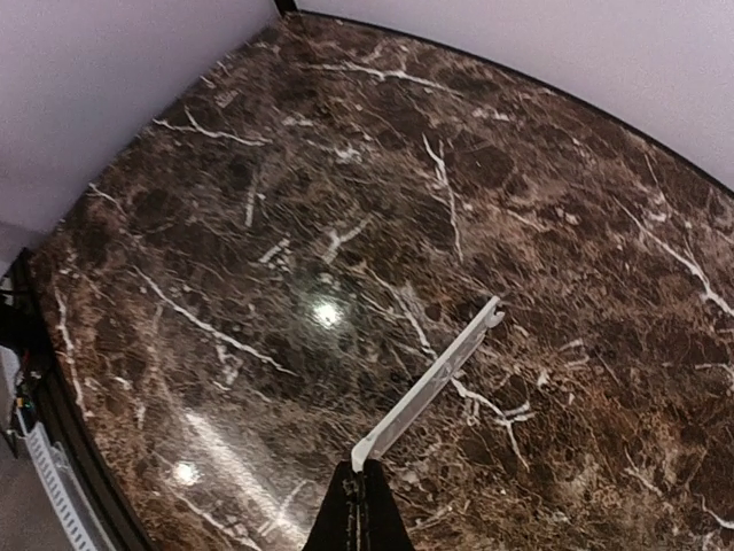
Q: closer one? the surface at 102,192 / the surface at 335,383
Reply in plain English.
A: It's the surface at 335,383.
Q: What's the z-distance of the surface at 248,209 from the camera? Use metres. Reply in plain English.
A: 0.450 m.
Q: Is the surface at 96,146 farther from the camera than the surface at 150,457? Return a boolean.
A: true
